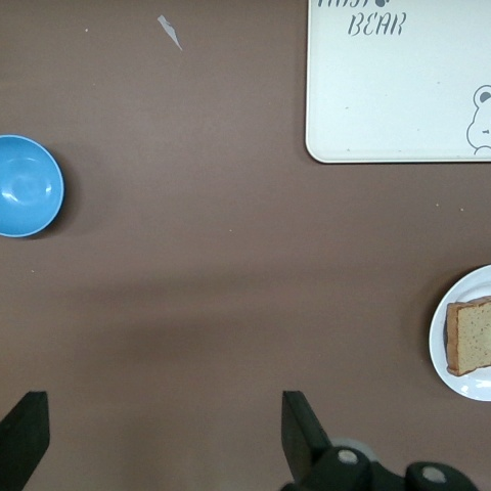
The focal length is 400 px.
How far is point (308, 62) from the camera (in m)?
0.56
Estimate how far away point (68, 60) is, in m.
0.55
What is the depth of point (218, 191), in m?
0.58
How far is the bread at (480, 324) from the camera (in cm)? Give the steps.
Physical size ≈ 10.9 cm
Endpoints: (480, 298), (480, 366)
Size in pixels = 366 − 298 = 68 px
Distance from the camera = focal length × physical size ÷ size in pixels = 400 × 10.9 ÷ 68 = 64.1 cm
